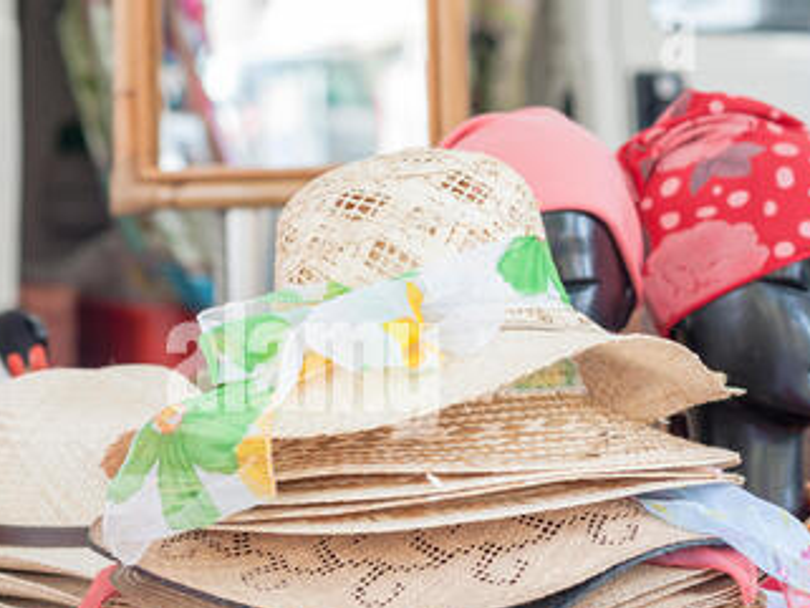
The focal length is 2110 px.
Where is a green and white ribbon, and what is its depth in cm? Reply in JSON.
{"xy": [286, 354], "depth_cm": 127.4}
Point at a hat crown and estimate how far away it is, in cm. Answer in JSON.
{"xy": [399, 215], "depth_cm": 135.6}
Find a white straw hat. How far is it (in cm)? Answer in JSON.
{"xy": [425, 235], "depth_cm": 134.9}
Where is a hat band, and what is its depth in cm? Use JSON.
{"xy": [26, 536], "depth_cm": 158.5}
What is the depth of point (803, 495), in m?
1.731
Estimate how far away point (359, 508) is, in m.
1.267
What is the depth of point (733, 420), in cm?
169.4
